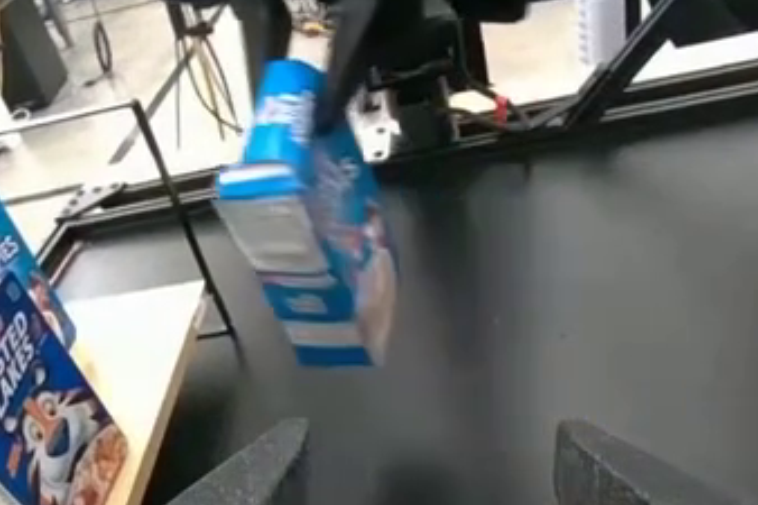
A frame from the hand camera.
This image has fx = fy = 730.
the blue cereal carton at <301, 207> side relative to gripper (left/right) - Left
the blue cereal carton at <301, 207> forward separation from the fingertips along the tool axis - 6.8 in
